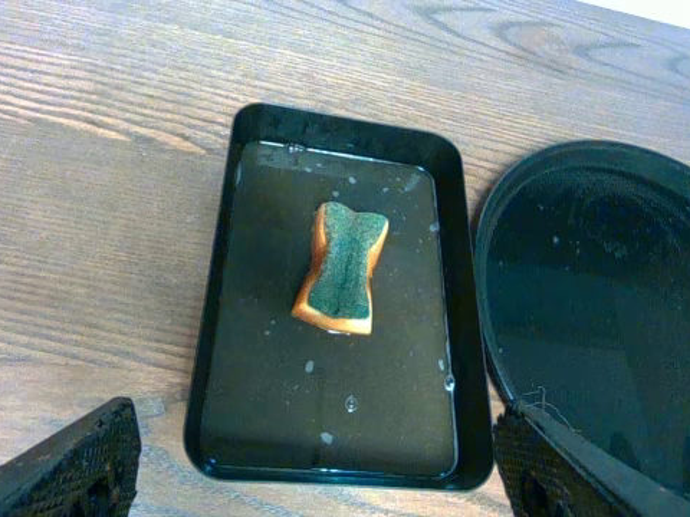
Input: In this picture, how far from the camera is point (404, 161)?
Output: I'd estimate 41.6 centimetres.
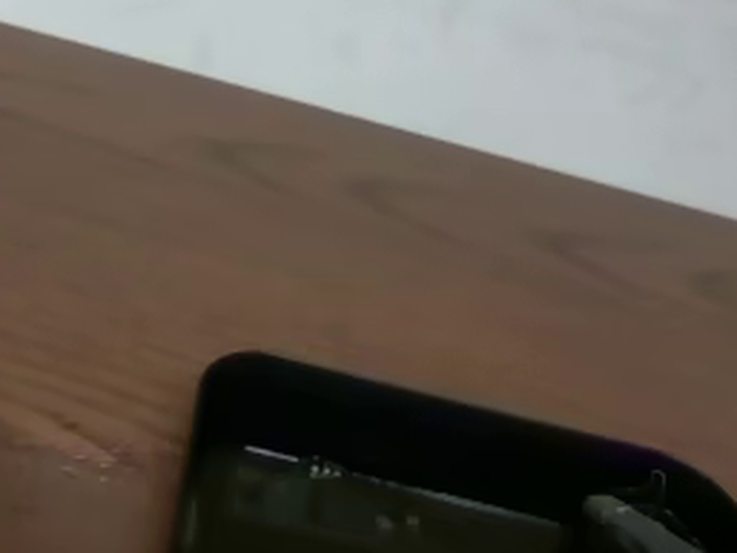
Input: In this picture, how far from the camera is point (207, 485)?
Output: I'd estimate 31.6 centimetres.
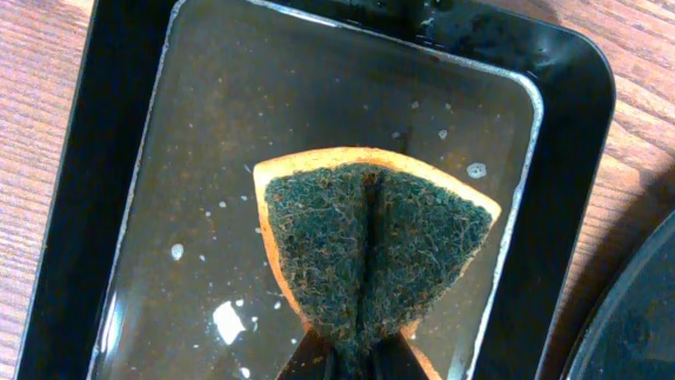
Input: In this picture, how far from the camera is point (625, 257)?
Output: I'd estimate 18.6 centimetres.
